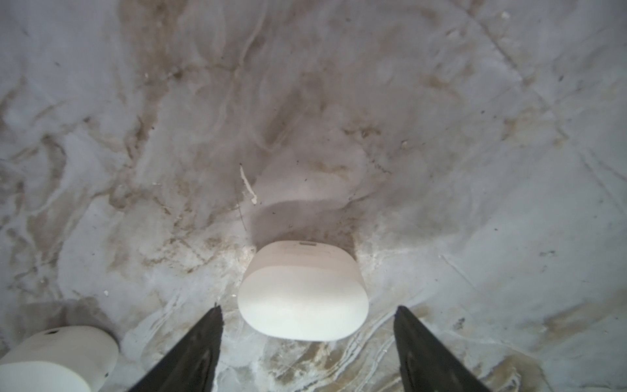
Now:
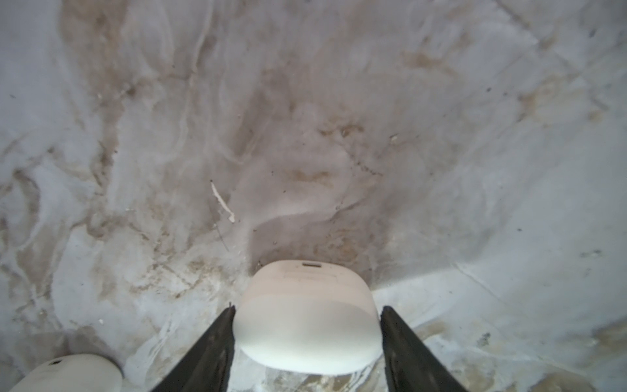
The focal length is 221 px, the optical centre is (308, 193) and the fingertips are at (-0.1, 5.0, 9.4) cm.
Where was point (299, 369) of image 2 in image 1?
[295, 337]
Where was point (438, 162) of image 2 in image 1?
[438, 167]
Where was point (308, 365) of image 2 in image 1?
[304, 333]
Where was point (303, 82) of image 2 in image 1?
[335, 87]
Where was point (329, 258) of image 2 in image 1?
[337, 243]
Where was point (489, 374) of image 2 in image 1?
[461, 355]
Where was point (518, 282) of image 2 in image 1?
[490, 274]
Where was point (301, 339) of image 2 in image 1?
[299, 308]
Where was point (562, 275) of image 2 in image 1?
[525, 270]
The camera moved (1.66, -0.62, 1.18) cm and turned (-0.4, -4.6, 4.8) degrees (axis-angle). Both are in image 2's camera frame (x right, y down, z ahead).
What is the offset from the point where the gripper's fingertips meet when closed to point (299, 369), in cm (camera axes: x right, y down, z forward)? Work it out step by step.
In image 1: (295, 337)
Lens distortion: small
Without the rotation = (295, 337) rotated by (0.4, 4.6, -4.8) degrees = (325, 335)
Shift in y = 335 - 369 = -34 px
Pixels from centre = 335 - 193 = 142 px
Depth = (focal length · move down - pixels from centre · move ahead) / shift = (221 · (-0.62) - 142 · 1.18) / (-34) = (-137.02 - 167.56) / (-34) = -304.58 / (-34) = 9.0 cm
Right of the camera ≈ -0.3 cm
Down from the camera ≈ 6.7 cm
From the fingertips = (right, down, depth) - fingertips = (-0.3, 6.7, 9.0) - (-0.1, 5.0, 9.4) = (-0.2, 1.7, -0.4) cm
Would closing now pinch that exact spot? maybe
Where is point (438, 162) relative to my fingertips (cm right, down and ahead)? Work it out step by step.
In image 1: (438, 167)
Lens distortion: small
Without the rotation = (438, 167) rotated by (0.4, 4.6, -4.8) degrees = (460, 152)
Shift in x = 460 - 438 = 22 px
Pixels from centre = 460 - 308 = 152 px
Depth = (focal length · move right - pixels from centre · move ahead) / shift = (221 · 1.66 - 152 · 1.18) / 22 = (366.86 - 179.36) / 22 = 187.5 / 22 = 8.5 cm
Right of the camera = (x - centre x) · depth / focal length = (438 - 308) · 8.5 / 221 = 5.0 cm
Down from the camera = (y - centre y) · depth / focal length = (162 - 193) · 8.5 / 221 = -1.2 cm
From the fingertips = (right, down, depth) - fingertips = (5.0, -1.2, 8.5) - (-0.1, 5.0, 9.4) = (5.1, -6.2, -0.9) cm
Would closing now pinch that exact spot? no
